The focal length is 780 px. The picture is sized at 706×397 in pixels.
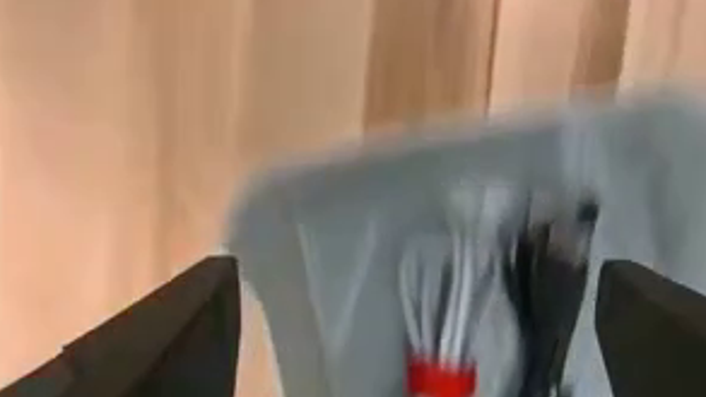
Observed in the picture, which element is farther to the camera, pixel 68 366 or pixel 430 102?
pixel 430 102

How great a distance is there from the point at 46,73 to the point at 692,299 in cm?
26.1

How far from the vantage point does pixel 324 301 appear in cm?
29.5

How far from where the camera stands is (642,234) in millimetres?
279

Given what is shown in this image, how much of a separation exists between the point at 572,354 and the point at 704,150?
8.8 cm

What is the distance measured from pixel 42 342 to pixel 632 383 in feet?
0.872

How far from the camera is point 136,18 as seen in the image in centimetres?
28.6

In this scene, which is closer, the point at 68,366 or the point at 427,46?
the point at 68,366

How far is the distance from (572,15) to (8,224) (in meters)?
0.225

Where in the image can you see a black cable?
(533,386)

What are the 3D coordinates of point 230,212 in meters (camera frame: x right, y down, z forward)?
(-0.046, 0.005, 0.294)

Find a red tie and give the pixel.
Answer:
[434,374]

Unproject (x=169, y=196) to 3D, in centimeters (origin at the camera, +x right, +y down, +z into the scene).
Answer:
(-6.9, -0.1, 29.5)

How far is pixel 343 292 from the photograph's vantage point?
0.294 metres

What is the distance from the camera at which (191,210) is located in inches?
11.61

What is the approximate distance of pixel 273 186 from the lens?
0.291m

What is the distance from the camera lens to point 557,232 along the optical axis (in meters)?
0.281

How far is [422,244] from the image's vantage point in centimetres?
28.8
